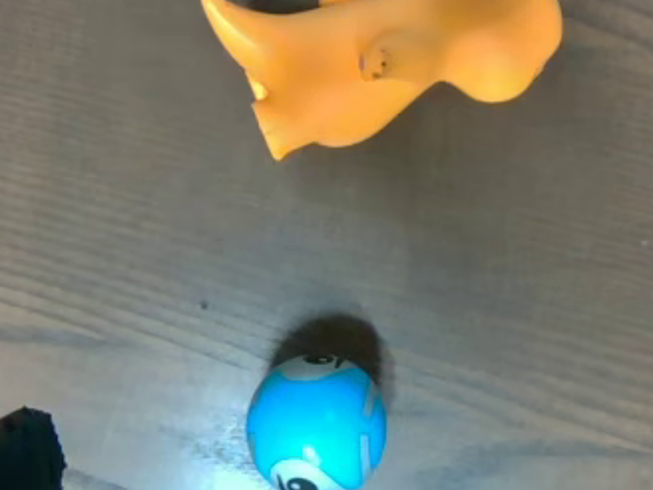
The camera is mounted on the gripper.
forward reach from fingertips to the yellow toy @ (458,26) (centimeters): 19.4
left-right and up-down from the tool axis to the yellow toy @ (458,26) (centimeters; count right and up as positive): [4.2, 2.7]
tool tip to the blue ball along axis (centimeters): 12.3
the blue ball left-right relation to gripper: left
